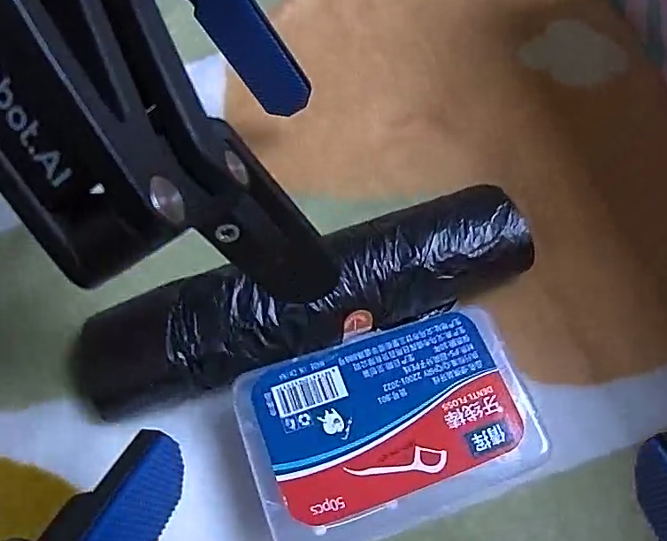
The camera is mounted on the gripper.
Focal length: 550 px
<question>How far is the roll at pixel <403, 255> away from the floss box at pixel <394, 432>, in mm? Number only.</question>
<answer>56</answer>
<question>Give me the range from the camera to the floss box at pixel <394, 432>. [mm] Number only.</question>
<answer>136</answer>
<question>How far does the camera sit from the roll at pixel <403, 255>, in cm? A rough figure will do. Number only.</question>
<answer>17</answer>
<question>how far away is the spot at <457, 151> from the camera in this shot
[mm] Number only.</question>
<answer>196</answer>
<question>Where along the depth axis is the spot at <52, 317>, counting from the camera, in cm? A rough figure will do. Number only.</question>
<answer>17</answer>
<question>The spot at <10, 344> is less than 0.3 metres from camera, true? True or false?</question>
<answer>True</answer>
